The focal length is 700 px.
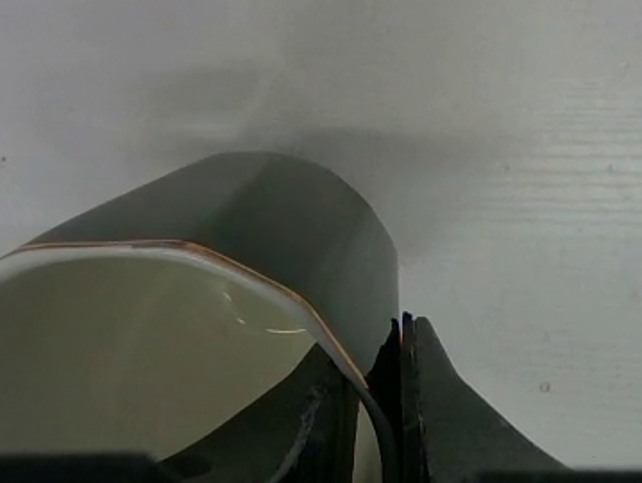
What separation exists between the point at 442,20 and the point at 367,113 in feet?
0.123

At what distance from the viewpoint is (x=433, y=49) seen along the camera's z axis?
0.695 ft

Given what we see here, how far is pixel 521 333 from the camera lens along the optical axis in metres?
0.243

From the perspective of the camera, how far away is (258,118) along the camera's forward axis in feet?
0.767

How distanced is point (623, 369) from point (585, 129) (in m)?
0.091

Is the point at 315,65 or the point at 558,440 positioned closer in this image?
the point at 315,65

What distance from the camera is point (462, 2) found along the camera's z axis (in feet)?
0.671

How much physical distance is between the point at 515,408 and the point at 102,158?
17.4cm

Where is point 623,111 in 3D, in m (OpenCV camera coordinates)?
(0.093, -0.040, 0.205)

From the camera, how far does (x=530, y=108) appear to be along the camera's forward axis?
0.212 metres

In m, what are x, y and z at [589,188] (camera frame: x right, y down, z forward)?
(0.087, -0.017, 0.217)

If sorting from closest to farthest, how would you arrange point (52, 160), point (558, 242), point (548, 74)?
point (548, 74) < point (558, 242) < point (52, 160)

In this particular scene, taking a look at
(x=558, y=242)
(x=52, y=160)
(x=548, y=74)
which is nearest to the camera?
(x=548, y=74)

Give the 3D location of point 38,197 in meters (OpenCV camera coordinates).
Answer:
(-0.100, -0.016, 0.265)

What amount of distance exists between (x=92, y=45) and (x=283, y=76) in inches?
2.50

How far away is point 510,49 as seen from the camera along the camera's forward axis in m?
0.206

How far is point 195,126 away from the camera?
9.44 inches

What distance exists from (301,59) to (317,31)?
0.41 inches

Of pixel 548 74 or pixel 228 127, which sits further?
pixel 228 127

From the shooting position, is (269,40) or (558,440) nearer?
(269,40)

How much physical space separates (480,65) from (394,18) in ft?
0.097

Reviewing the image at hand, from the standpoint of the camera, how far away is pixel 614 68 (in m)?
0.201

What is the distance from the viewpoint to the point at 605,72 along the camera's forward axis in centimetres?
20.2
